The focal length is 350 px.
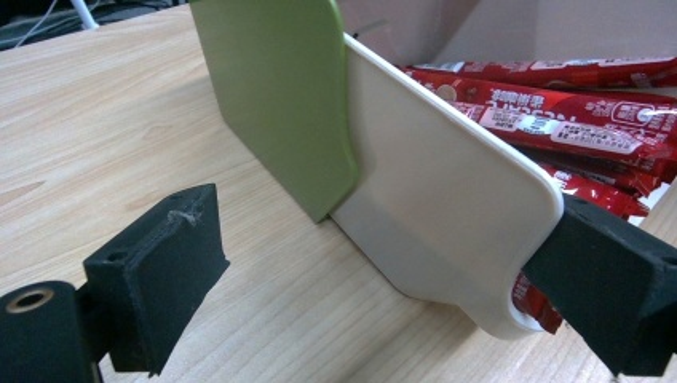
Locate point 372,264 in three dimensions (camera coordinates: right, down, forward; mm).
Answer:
(18, 39, 186)

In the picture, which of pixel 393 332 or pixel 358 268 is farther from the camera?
pixel 358 268

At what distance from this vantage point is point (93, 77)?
29.1cm

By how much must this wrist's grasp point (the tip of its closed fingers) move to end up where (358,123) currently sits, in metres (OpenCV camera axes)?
(-0.003, -0.031, 0.007)

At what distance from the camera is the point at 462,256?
114 mm

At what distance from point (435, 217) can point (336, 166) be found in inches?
1.92

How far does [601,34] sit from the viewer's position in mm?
161

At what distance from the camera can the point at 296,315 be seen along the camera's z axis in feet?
0.554

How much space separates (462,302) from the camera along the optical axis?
0.125 meters

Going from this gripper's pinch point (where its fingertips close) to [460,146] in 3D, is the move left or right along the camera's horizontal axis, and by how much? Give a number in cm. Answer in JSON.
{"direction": "right", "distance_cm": 2.1}

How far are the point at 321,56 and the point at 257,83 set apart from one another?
0.065 metres

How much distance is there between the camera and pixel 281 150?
187 mm

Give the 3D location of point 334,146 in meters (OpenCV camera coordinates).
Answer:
(-0.002, -0.018, 0.137)

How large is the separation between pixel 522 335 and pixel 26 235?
0.253m

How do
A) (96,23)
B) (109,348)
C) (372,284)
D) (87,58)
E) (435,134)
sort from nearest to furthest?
(109,348), (435,134), (372,284), (87,58), (96,23)

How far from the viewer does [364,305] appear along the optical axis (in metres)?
0.172

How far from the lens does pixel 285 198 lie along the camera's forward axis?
213 millimetres

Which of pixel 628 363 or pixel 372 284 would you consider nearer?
pixel 628 363

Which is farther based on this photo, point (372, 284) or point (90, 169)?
point (90, 169)

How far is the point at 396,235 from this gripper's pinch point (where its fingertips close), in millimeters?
35

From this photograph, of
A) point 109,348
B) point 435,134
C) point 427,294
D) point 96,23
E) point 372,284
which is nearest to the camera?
point 109,348

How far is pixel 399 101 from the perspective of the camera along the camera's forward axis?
0.098 metres

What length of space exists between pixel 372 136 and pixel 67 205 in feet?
0.650

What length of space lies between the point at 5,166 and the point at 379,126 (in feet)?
0.844

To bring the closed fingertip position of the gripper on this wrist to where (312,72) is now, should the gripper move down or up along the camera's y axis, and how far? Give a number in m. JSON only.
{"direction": "up", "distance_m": 0.050}

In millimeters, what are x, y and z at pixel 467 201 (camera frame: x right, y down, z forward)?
(33, 3, 90)
